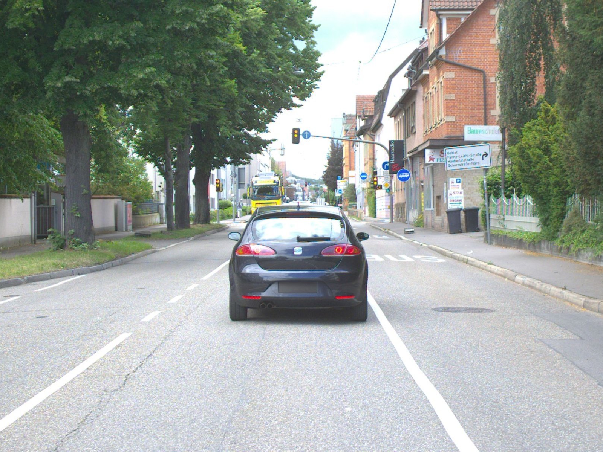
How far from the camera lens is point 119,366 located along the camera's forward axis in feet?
40.1

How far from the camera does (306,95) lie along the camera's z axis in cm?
7265

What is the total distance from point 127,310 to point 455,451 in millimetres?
11544

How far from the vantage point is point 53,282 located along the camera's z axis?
89.4 ft

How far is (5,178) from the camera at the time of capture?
38.8m

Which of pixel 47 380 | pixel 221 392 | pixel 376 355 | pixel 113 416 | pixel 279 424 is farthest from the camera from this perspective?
pixel 376 355

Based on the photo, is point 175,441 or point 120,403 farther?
point 120,403

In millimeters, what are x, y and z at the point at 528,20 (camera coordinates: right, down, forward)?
(7490, -6749, 42645)

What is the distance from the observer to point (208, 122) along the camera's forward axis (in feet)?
227

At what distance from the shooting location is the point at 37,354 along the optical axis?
13.6 m

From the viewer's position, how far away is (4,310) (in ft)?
65.6

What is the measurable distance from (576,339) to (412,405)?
5.20 m

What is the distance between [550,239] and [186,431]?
25204 mm

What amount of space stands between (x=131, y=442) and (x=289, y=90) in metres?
63.8

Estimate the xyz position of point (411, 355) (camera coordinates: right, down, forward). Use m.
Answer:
(1.10, 1.29, 12.95)

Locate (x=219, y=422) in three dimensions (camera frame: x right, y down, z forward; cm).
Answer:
(-57, 136, 902)

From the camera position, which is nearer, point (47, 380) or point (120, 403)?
point (120, 403)

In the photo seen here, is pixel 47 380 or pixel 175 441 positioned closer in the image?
pixel 175 441

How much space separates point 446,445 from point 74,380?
4.30 meters

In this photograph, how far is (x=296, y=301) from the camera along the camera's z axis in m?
15.1

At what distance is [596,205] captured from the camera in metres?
28.3

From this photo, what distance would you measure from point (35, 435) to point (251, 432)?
1472 millimetres

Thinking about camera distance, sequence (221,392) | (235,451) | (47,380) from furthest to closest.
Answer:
(47,380)
(221,392)
(235,451)
